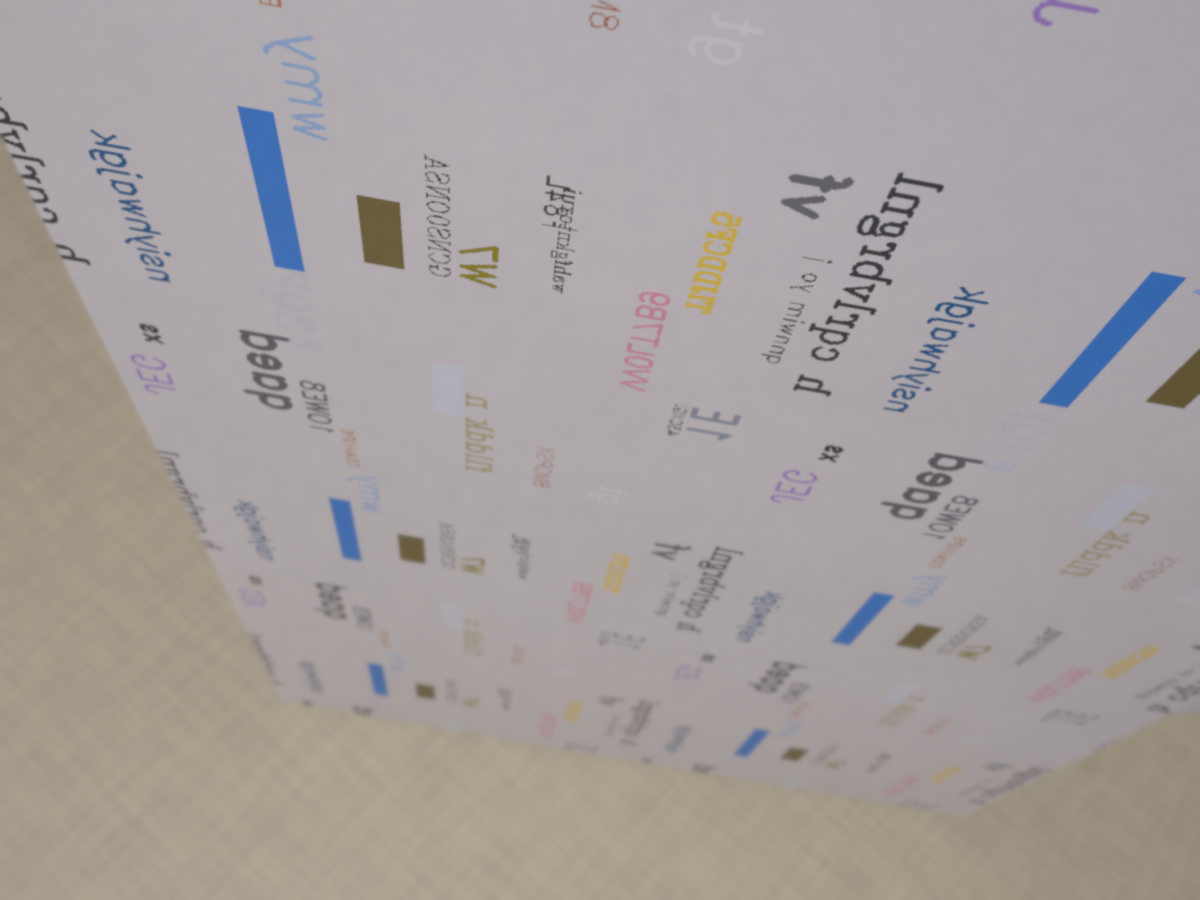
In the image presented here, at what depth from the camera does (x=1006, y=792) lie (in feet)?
1.024

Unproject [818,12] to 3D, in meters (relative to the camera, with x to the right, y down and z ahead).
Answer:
(0.018, -0.037, 0.102)

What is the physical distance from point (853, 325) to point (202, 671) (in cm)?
25.5

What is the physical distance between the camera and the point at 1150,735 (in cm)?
35.9

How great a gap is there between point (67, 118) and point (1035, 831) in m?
0.314

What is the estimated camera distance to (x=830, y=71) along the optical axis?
0.353ft

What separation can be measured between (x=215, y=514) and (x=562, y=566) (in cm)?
6.4

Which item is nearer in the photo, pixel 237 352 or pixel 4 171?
pixel 237 352

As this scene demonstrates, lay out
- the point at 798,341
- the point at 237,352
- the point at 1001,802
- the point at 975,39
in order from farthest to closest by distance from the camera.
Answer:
the point at 1001,802 → the point at 237,352 → the point at 798,341 → the point at 975,39

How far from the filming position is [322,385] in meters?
0.172

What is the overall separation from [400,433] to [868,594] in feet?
0.283

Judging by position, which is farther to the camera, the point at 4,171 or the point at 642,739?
the point at 4,171

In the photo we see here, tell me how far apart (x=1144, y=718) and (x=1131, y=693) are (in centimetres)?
1.6

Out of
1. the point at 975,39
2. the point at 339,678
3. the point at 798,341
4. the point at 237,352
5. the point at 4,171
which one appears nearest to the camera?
the point at 975,39

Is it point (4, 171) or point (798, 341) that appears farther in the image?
point (4, 171)

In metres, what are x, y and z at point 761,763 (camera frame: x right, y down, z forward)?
(0.043, 0.083, 0.322)

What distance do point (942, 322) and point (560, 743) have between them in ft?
0.733

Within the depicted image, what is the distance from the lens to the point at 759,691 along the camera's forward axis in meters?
0.267

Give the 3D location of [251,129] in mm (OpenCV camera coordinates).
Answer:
(-36, -33, 126)

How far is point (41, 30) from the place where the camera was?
0.117m

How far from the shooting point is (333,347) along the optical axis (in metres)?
0.162

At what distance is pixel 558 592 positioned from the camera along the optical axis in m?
0.231

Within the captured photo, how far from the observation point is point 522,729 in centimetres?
32.6
